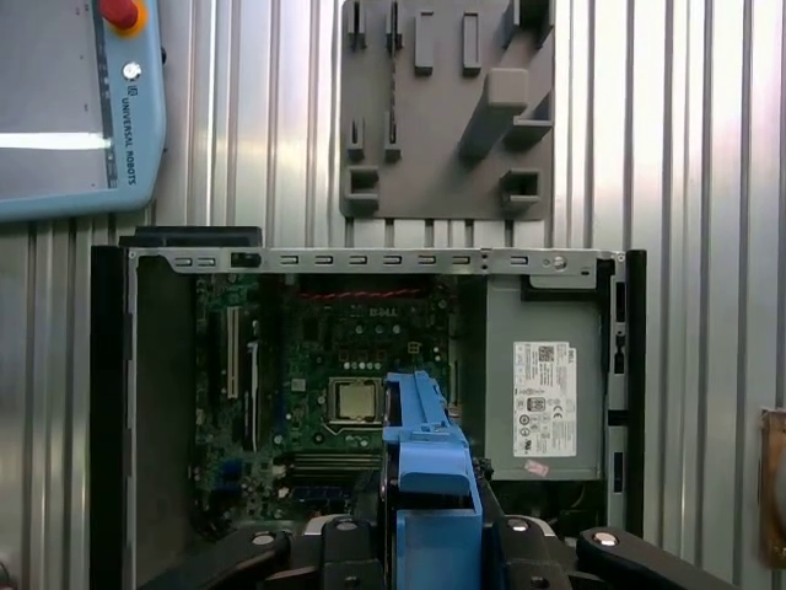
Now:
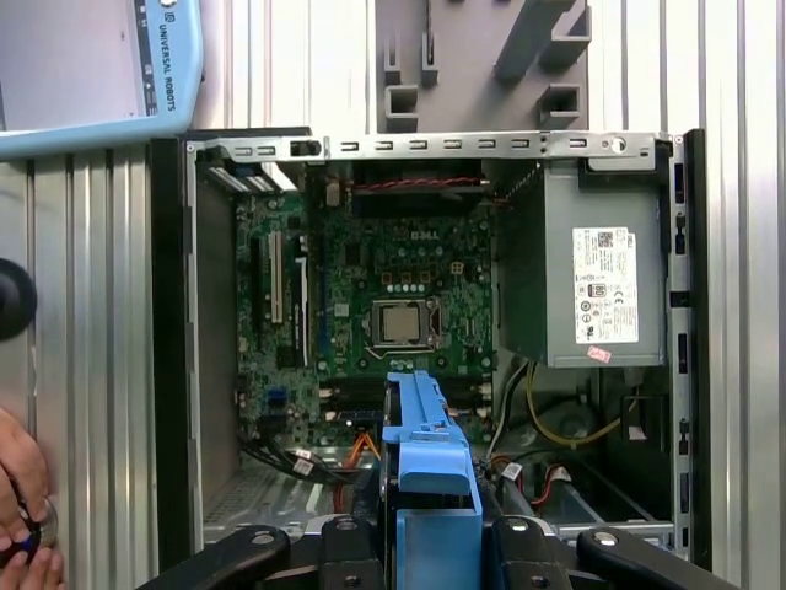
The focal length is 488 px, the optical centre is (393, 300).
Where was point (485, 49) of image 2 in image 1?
[450, 126]
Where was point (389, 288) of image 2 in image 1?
[346, 365]
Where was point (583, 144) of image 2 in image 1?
[525, 261]
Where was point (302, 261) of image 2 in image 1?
[254, 345]
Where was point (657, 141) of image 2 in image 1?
[599, 261]
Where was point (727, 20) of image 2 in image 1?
[692, 102]
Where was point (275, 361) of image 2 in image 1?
[231, 434]
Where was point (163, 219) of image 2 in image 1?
[103, 327]
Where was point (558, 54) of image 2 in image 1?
[521, 135]
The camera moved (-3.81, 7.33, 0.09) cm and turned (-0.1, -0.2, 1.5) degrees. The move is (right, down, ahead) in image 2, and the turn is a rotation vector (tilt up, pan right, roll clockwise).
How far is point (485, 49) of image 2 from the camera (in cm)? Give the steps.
Same point in image 1: (450, 126)
Lens distortion: small
Corrected for the turn = (450, 126) rotated by (0.1, 0.2, -1.5) degrees = (447, 124)
Shift in y = 124 - 49 = 75 px
Pixels from centre = 124 - 300 = -176 px
Depth = (focal length * move down - pixels from centre * move ahead) / shift = (488 * 7.33 - (-176) * 0.09) / 75 = (3577.04 - (-15.84)) / 75 = 3592.88 / 75 = 47.9 cm
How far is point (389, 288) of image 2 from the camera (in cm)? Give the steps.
Same point in image 1: (346, 365)
Lens distortion: small
Corrected for the turn = (346, 365) rotated by (0.1, 0.2, -1.5) degrees = (349, 365)
Shift in y = 365 - 288 = 77 px
Pixels from centre = 365 - 300 = 65 px
Depth = (focal length * move down - pixels from centre * move ahead) / shift = (488 * 7.33 - 65 * 0.09) / 77 = (3577.04 - 5.85) / 77 = 3571.19 / 77 = 46.4 cm
